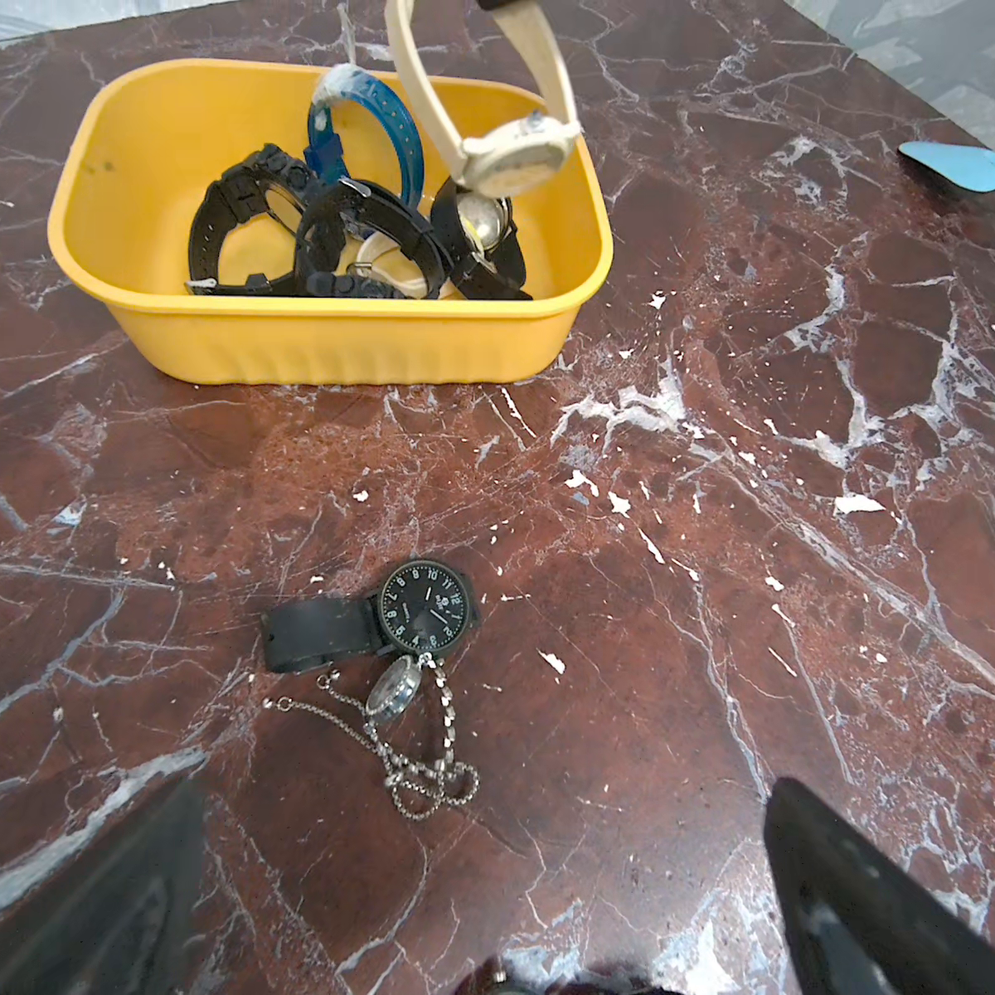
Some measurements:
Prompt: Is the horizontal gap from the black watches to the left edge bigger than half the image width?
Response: no

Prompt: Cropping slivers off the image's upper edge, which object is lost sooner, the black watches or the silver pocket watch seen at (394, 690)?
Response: the black watches

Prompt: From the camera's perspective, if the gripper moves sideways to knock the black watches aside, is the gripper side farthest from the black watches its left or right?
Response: right

